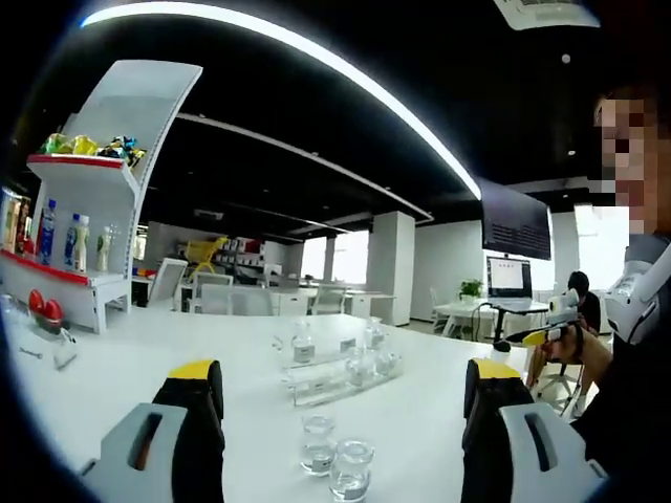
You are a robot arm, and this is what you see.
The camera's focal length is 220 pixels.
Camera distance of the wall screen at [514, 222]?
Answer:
Roughly 35.4 inches from the viewpoint.
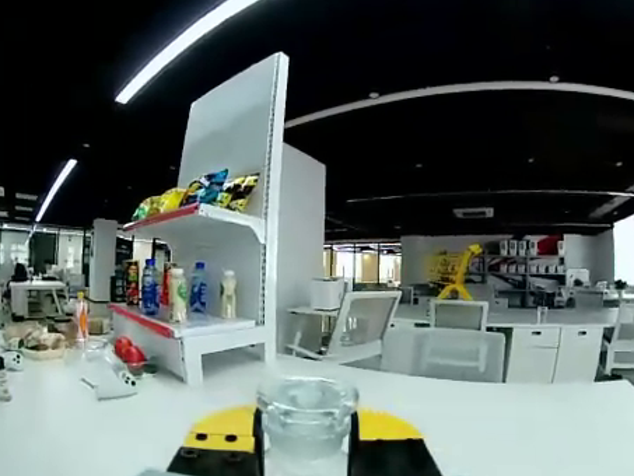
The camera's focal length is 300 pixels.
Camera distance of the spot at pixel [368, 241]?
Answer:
Roughly 231.5 inches from the viewpoint.
